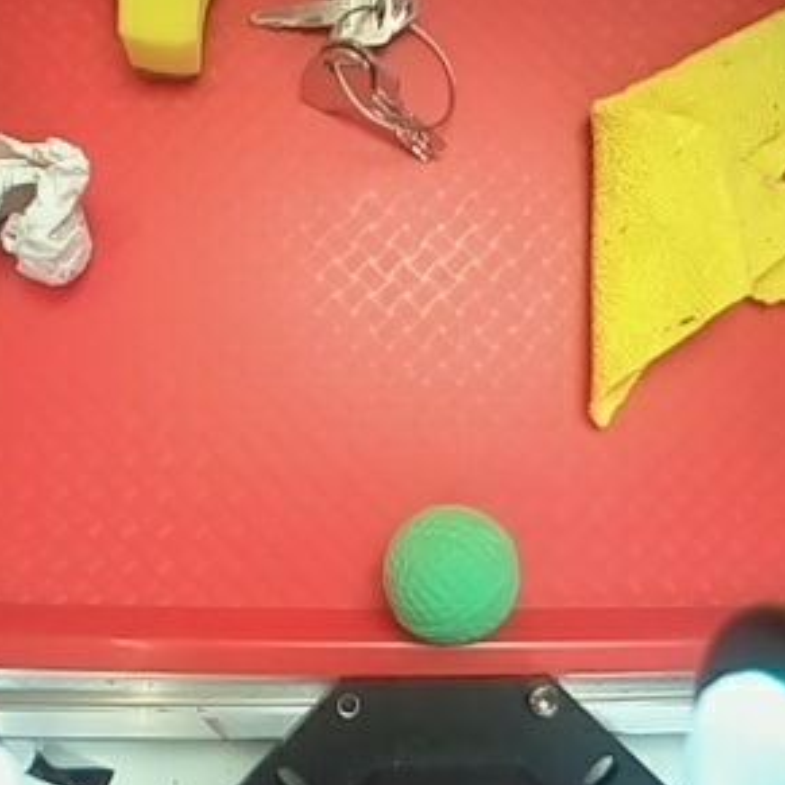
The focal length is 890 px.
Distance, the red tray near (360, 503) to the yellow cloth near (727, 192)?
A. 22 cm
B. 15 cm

B.

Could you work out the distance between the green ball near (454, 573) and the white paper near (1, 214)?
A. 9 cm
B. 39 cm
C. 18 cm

C.

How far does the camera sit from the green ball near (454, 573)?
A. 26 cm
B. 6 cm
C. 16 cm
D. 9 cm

A.

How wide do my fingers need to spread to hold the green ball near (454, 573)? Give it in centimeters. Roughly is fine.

4 cm

